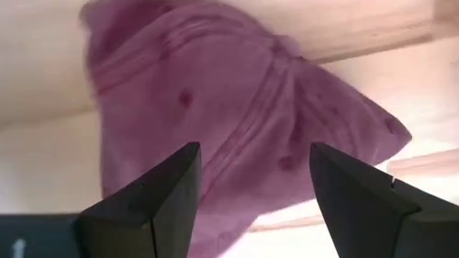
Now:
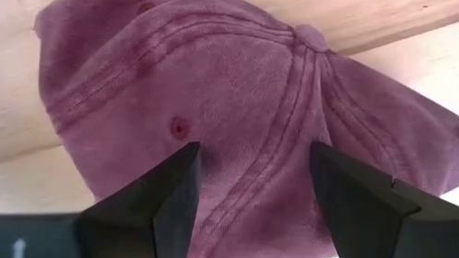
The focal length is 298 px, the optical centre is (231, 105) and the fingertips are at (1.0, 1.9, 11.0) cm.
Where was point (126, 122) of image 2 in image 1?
[147, 90]
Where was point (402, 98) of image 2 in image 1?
[352, 97]
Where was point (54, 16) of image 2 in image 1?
[103, 7]
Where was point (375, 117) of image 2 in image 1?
[334, 108]
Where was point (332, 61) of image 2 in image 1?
[303, 65]
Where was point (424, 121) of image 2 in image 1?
[366, 114]
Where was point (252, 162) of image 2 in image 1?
[235, 128]
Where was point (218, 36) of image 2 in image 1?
[220, 35]
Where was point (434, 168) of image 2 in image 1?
[369, 146]
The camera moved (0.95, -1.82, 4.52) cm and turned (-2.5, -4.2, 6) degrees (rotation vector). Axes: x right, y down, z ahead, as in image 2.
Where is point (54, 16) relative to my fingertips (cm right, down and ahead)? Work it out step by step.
Match in image 1: (103, 7)
Lens distortion: small
With the camera's turn undone = (103, 7) rotated by (2.5, 4.2, -6) degrees = (117, 8)
Disparity in x = 117 - 54 = 63 px
Pixels from centre = 117 - 231 = -114 px
Depth = (focal length * move right - pixels from centre * move ahead) / disparity = (298 * 0.95 - (-114) * 4.52) / 63 = (283.1 - (-515.28)) / 63 = 798.38 / 63 = 12.7 cm
Right of the camera = (x - centre x) * depth / focal length = (54 - 231) * 12.7 / 298 = -7.5 cm
Down from the camera = (y - centre y) * depth / focal length = (16 - 105) * 12.7 / 298 = -3.8 cm
From the fingertips = (right, down, depth) - fingertips = (-7.5, -3.8, 12.7) - (1.0, 1.9, 11.0) = (-8.5, -5.7, 1.7) cm
Would closing now pinch that exact spot? no
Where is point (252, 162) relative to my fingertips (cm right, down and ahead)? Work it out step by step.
Match in image 1: (235, 128)
Lens distortion: small
With the camera's turn undone = (235, 128) rotated by (2.5, 4.2, -6) degrees = (259, 113)
Disparity in y = 113 - 162 = -49 px
Pixels from centre = 113 - 105 = 8 px
Depth = (focal length * move down - pixels from centre * move ahead) / disparity = (298 * (-1.82) - 8 * 4.52) / (-49) = (-542.36 - 36.16) / (-49) = -578.52 / (-49) = 11.8 cm
Right of the camera = (x - centre x) * depth / focal length = (252 - 231) * 11.8 / 298 = 0.8 cm
Down from the camera = (y - centre y) * depth / focal length = (162 - 105) * 11.8 / 298 = 2.3 cm
From the fingertips = (right, down, depth) - fingertips = (0.8, 2.3, 11.8) - (1.0, 1.9, 11.0) = (-0.2, 0.4, 0.8) cm
Would closing now pinch that exact spot? maybe
